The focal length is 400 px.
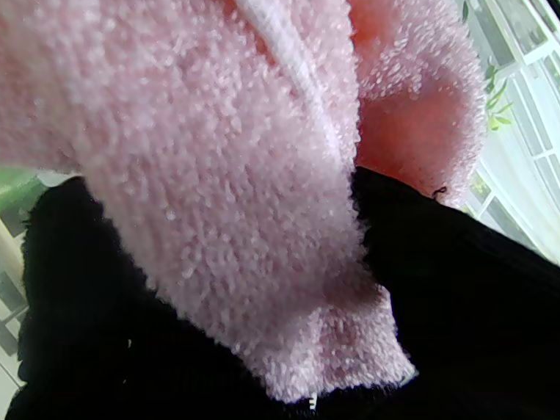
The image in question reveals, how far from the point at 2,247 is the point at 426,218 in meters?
0.30

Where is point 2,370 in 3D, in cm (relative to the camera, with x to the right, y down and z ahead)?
(-32.0, 18.5, 45.2)

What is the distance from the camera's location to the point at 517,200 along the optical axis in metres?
0.79

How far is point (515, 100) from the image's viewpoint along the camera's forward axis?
788 millimetres

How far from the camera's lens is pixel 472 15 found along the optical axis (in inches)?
29.67

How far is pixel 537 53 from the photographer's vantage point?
0.79 m

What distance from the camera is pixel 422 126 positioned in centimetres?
9.2

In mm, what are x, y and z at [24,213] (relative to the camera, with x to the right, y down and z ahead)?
(-307, 4, 475)

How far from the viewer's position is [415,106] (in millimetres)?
90

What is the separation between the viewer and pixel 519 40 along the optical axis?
0.78 meters

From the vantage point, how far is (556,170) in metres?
0.83

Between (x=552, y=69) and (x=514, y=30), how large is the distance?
114 millimetres

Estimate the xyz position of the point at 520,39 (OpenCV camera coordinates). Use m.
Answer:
(0.462, -0.329, 0.780)

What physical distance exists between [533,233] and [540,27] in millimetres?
408

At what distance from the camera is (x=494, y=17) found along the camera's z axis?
0.77 metres
